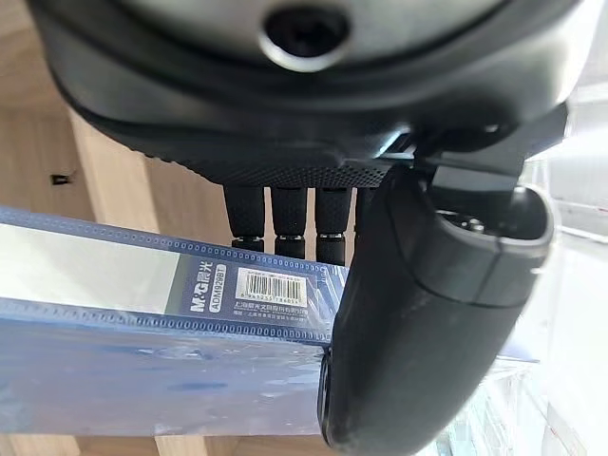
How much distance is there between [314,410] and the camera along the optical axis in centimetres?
14.2

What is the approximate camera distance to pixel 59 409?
119mm

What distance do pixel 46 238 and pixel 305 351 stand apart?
0.285 feet

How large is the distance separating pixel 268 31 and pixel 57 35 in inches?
1.29

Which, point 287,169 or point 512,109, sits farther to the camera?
point 287,169

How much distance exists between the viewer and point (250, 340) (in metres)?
0.09

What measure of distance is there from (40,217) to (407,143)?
111mm

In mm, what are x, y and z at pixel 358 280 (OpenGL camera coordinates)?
(11, -11, -76)

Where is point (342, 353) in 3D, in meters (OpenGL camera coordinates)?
(0.007, -0.034, -0.085)

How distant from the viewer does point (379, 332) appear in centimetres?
7.1

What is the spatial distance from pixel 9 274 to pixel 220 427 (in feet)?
0.40

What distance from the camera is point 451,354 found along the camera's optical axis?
0.224 feet

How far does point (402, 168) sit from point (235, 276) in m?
0.07

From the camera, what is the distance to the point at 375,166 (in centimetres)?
9.1

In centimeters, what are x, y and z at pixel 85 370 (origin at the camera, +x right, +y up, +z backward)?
(-7.6, -4.3, -9.4)

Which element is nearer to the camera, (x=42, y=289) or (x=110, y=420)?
(x=42, y=289)

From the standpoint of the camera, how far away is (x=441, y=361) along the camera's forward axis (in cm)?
7.0

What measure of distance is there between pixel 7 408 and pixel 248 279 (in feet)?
0.39

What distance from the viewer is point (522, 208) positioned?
0.199 ft

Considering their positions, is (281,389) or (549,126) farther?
(281,389)

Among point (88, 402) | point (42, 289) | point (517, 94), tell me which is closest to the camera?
point (517, 94)

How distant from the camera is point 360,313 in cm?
7.6

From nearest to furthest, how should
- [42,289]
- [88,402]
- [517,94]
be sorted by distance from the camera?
[517,94] < [42,289] < [88,402]
